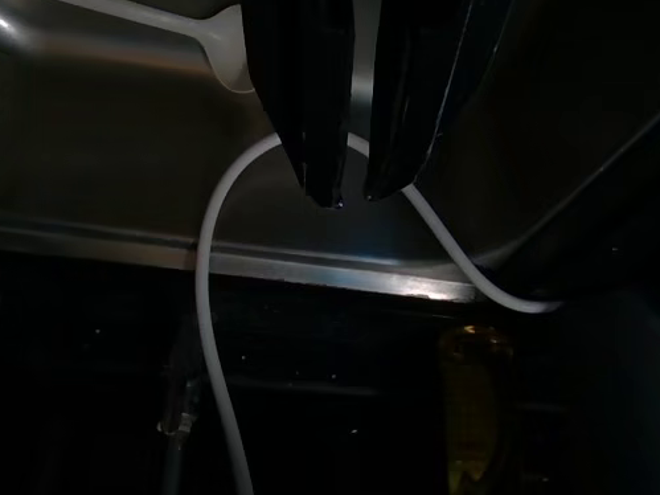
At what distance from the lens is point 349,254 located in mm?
473

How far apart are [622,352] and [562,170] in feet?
0.473

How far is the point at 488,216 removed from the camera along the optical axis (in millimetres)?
451

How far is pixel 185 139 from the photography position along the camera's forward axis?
0.495 m

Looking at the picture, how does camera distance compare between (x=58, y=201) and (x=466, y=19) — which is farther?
(x=58, y=201)

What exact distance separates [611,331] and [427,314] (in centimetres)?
16.5

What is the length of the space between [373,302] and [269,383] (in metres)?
0.132

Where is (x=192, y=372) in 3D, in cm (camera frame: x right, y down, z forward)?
(-11.7, 10.6, 43.2)

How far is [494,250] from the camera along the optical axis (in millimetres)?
449

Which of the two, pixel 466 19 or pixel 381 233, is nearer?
pixel 466 19

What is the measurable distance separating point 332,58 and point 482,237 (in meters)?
0.401

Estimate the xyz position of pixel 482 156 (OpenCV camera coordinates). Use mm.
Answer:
(133, -79, 466)

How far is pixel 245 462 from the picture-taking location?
366 mm

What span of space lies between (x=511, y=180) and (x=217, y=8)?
0.994 ft

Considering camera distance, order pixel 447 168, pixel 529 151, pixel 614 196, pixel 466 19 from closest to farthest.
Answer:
1. pixel 466 19
2. pixel 614 196
3. pixel 529 151
4. pixel 447 168

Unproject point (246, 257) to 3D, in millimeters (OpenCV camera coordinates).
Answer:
(-75, 9, 463)

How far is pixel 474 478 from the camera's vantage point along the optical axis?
18.56 inches

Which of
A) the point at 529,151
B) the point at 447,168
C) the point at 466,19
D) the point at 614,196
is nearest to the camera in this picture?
the point at 466,19

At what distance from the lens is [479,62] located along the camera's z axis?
7.6 cm

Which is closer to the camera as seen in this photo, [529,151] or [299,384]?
[529,151]

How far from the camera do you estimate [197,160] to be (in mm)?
488

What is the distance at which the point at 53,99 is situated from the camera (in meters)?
0.482

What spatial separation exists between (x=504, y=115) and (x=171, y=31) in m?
0.314
